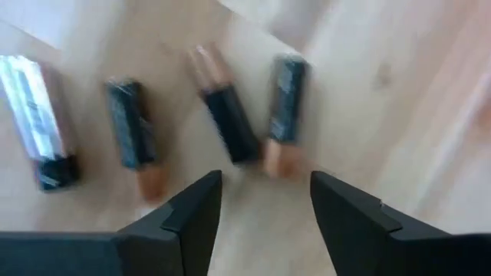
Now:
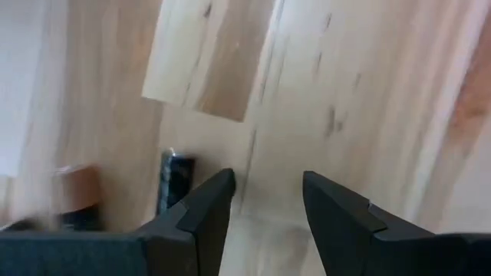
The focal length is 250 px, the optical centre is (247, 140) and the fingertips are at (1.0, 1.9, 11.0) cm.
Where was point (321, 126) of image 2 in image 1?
[373, 77]
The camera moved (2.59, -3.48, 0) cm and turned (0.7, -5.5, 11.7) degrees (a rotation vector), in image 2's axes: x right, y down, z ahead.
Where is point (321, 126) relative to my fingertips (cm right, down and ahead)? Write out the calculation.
Match in image 1: (373, 77)
Lens distortion: small
Without the rotation = (373, 77) rotated by (-0.7, 5.5, -11.7) degrees = (388, 49)
Shift in y = 49 - 126 = -77 px
Pixels from centre = 49 - 140 = -91 px
Depth = (focal length * move down - pixels from centre * move ahead) / shift = (250 * (-3.48) - (-91) * 0) / (-77) = (-870 - 0) / (-77) = -870 / (-77) = 11.3 cm
Right of the camera = (x - centre x) * depth / focal length = (321 - 247) * 11.3 / 250 = 3.3 cm
Down from the camera = (y - centre y) * depth / focal length = (126 - 140) * 11.3 / 250 = -0.6 cm
From the fingertips = (right, down, depth) - fingertips = (3.3, -0.6, 11.3) - (1.0, 1.9, 11.0) = (2.3, -2.5, 0.3) cm
Between the fingers? no
